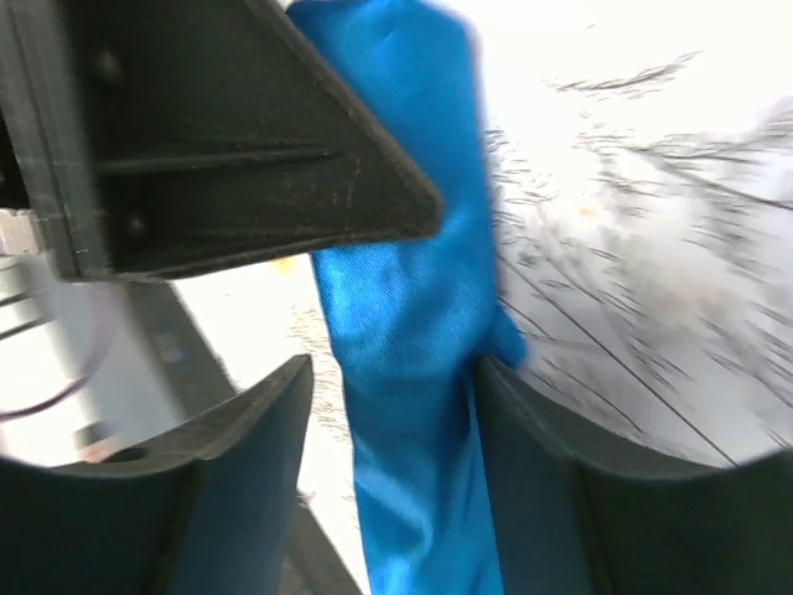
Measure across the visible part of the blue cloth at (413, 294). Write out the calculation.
True size ≈ 5.0 cm
Opposite edges: (324, 311), (495, 280)
Size in pixels = √((495 - 324)² + (311 - 280)²) = 174 px
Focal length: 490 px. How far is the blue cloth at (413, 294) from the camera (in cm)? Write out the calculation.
Distance from the camera = focal length × true size / size in pixels = 490 × 5.0 / 174 = 14.1 cm
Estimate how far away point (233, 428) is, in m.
0.088
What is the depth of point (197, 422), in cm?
9.2
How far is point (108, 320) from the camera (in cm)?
51.3
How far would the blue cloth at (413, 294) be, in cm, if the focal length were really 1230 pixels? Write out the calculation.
Distance from the camera = focal length × true size / size in pixels = 1230 × 5.0 / 174 = 35.3 cm
